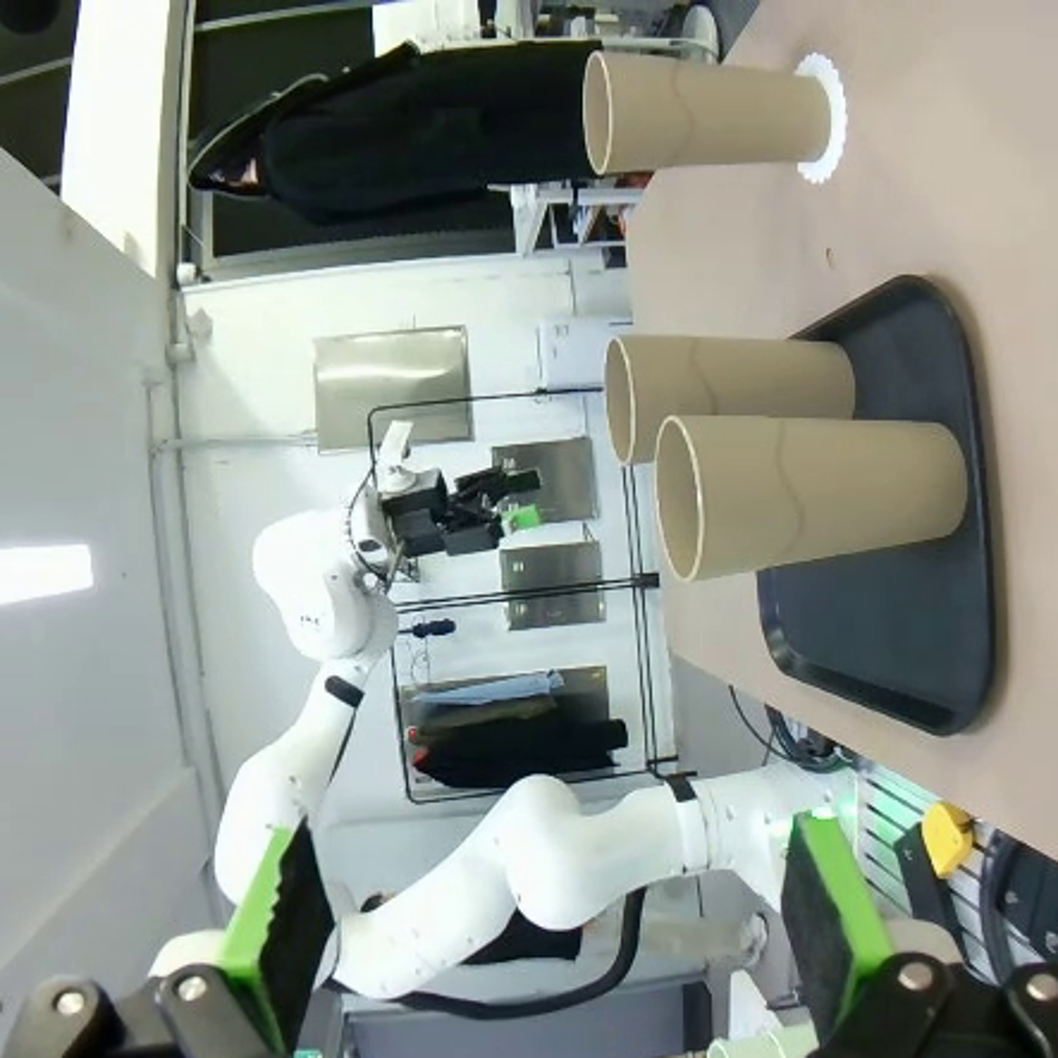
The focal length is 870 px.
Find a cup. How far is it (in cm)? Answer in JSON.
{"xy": [660, 376], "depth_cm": 52.2}
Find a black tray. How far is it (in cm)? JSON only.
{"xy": [889, 631], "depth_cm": 53.5}
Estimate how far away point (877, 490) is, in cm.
41.9
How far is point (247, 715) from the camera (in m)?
4.557
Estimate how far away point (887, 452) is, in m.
0.423
